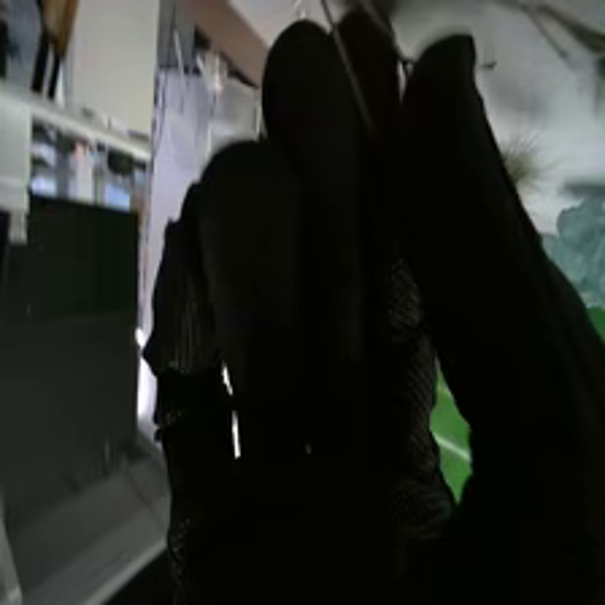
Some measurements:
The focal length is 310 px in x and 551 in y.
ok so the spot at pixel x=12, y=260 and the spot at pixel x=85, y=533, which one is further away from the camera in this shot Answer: the spot at pixel x=85, y=533
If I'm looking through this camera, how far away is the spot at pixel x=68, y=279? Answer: approx. 67.2 cm
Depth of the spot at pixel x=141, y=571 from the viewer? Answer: approx. 260.0 cm
